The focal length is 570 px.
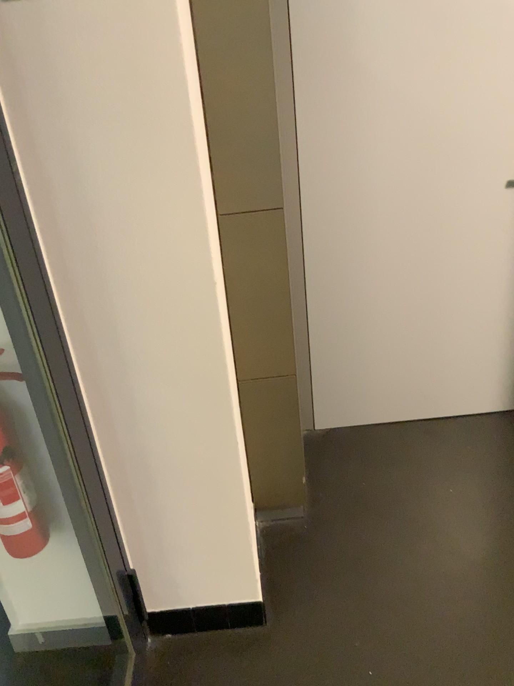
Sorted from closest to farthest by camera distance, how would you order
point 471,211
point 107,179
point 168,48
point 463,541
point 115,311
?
1. point 168,48
2. point 107,179
3. point 115,311
4. point 463,541
5. point 471,211

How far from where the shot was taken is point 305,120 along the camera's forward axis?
1869 millimetres

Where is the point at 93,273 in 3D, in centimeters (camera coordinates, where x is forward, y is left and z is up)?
(116, 33, 13)

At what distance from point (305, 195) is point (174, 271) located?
3.11 feet

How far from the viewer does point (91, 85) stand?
1003 mm

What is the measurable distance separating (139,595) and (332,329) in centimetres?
117

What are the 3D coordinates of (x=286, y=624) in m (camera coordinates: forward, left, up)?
(1.62, -0.09, -0.82)

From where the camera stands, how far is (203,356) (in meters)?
1.25

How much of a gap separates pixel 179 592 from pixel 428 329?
1.32 metres

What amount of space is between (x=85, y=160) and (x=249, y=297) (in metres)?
0.64

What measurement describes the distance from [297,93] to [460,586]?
62.2 inches

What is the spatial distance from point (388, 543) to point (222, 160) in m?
1.28

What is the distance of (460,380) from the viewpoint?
235 centimetres

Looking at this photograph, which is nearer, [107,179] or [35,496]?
[107,179]

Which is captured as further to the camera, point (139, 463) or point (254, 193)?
point (254, 193)

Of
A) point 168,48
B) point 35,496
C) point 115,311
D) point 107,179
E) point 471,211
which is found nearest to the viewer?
point 168,48

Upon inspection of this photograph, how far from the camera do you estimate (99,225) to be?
43.8 inches

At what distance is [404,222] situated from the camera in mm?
2033

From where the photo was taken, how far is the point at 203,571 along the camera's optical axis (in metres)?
1.55

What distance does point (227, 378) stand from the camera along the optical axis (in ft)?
4.28

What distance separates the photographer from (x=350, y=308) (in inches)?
86.0

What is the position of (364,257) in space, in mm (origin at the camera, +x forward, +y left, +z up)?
(2090, -396, 286)

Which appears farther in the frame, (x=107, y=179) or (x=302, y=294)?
(x=302, y=294)
